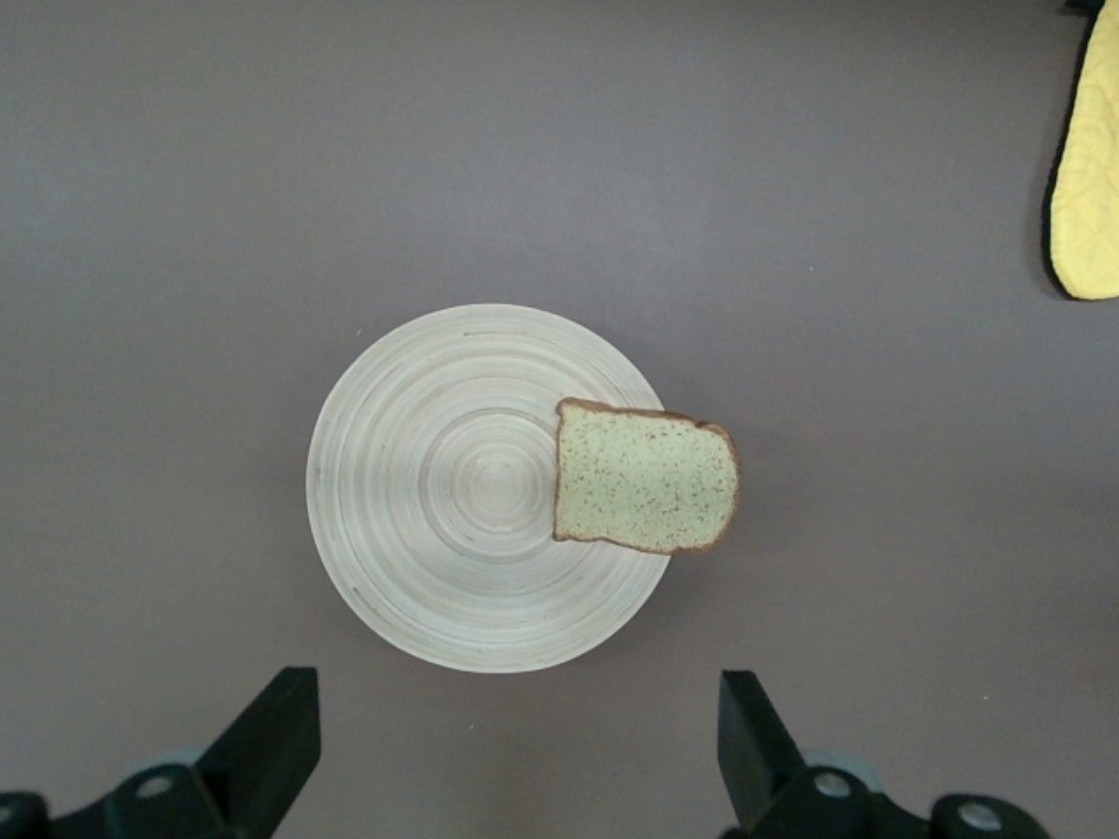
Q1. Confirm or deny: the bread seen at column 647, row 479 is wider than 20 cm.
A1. no

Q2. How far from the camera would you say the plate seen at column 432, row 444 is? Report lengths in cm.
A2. approximately 55.7 cm

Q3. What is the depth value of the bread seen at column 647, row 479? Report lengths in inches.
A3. approximately 20.4 in

